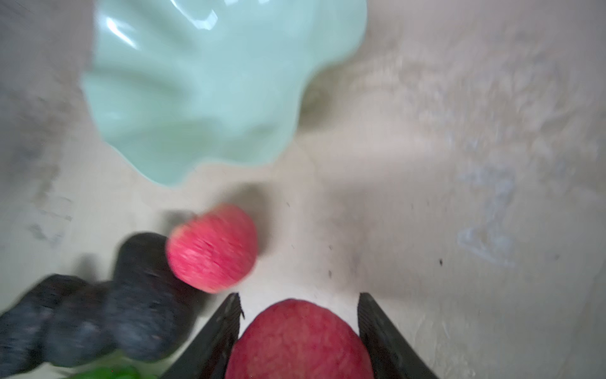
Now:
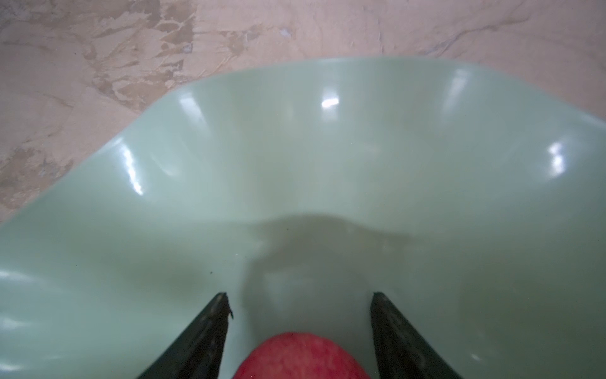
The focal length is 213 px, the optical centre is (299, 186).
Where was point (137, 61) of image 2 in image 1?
out of view
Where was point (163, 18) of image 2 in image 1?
out of view
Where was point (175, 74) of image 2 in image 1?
out of view
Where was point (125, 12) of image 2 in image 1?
out of view
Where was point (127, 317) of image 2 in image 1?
[156, 46]
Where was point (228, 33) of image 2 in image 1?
out of view
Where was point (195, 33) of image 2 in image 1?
out of view
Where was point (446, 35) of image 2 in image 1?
out of view
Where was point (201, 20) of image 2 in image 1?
out of view
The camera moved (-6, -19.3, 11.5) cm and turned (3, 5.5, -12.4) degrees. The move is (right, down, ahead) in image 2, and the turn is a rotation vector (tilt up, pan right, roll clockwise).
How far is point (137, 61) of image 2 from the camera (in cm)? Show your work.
In image 1: out of view, so can't triangulate
Depth by eye ≈ 17.0 cm
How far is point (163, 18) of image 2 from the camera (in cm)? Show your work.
In image 1: out of view, so can't triangulate
Depth by eye ≈ 17.9 cm
